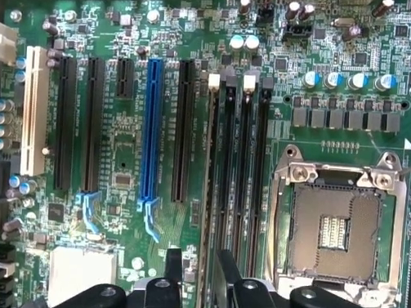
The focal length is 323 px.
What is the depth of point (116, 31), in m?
0.217
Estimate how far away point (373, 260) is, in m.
0.190
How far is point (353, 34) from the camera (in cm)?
18.1
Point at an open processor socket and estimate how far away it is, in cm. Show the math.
Position in the image: (337, 223)
Edge pixels: (270, 225), (403, 234)
Span in pixels = √((403 - 270)² + (234 - 225)²) = 133 px
True span ≈ 7.7 cm
Depth = focal length · true span / span in pixels = 323 · 7.7 / 133 = 18.7 cm
